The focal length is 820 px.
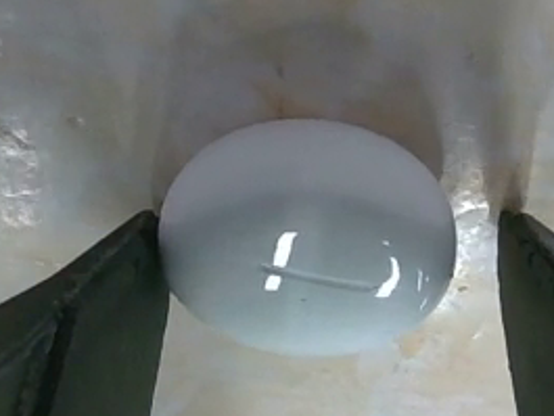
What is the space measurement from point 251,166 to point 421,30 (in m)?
0.033

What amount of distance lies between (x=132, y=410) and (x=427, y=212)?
0.178 feet

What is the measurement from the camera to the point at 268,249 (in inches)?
5.00

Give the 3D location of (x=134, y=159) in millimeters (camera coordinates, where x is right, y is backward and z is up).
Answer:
(-24, -143, 9)

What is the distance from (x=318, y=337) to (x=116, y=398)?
0.035 m

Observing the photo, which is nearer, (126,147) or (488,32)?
(488,32)

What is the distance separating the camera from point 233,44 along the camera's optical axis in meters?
0.122

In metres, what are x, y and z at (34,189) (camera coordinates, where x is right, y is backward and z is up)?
(-0.044, -0.151, 0.004)

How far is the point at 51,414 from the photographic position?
9.3cm

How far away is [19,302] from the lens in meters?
0.107

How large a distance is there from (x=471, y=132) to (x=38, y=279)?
0.094m

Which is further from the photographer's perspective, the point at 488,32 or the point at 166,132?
the point at 166,132

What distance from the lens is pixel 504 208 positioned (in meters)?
0.145

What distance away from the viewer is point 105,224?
0.516 ft

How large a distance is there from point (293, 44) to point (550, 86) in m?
0.040

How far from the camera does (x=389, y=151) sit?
0.424ft

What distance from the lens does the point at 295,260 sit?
0.127 m

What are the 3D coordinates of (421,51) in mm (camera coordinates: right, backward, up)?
(22, -120, 23)

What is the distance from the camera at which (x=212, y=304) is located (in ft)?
0.448

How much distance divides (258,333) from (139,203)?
0.034 m
